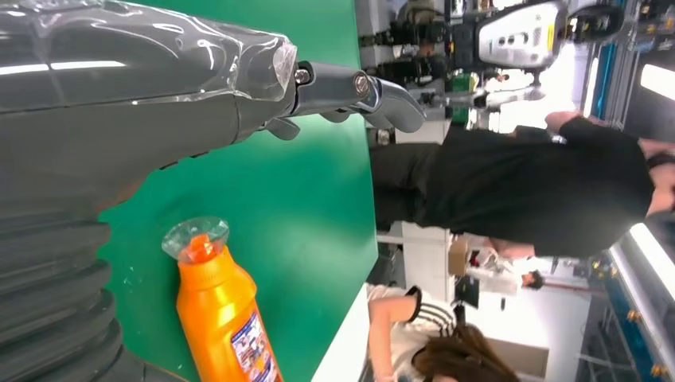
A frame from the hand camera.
What's the camera's distance to point (118, 226)? Answer in m. A rough figure will do.
0.31 m
